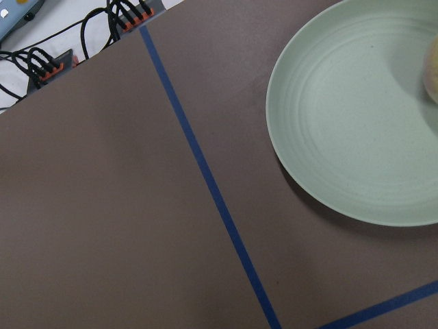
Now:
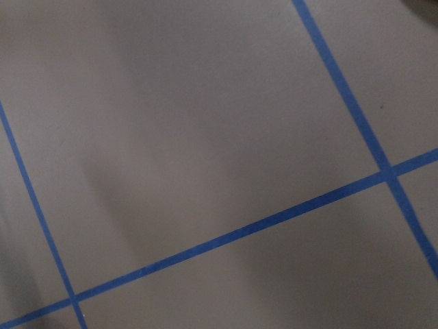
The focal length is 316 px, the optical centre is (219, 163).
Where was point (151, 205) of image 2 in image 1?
out of view
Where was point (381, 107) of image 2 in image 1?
[275, 284]
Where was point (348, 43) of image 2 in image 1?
[247, 224]
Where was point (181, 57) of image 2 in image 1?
[106, 218]
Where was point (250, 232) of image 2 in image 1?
out of view
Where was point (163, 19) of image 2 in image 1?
[92, 181]
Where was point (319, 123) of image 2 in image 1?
[224, 294]
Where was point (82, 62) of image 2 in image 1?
[15, 211]
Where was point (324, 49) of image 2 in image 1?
[228, 226]
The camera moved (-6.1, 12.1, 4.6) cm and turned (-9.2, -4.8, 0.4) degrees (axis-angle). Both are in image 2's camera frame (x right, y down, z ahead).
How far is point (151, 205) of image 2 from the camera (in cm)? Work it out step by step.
Same point in image 1: out of view, so can't triangulate
Depth by eye ~ 36.2 cm
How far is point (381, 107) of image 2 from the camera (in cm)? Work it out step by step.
Same point in image 1: (275, 284)
Lens distortion: small
Corrected for the turn = (275, 284) rotated by (9.2, 4.8, -0.4) degrees = (300, 230)
Parallax in y = 230 - 107 = 123 px
Pixels from centre = 230 - 163 = 67 px
Depth = (focal length * move down - pixels from centre * move ahead) / parallax = (316 * 12.1 - 67 * 4.6) / 123 = (3823.6 - 308.2) / 123 = 3515.4 / 123 = 28.6 cm
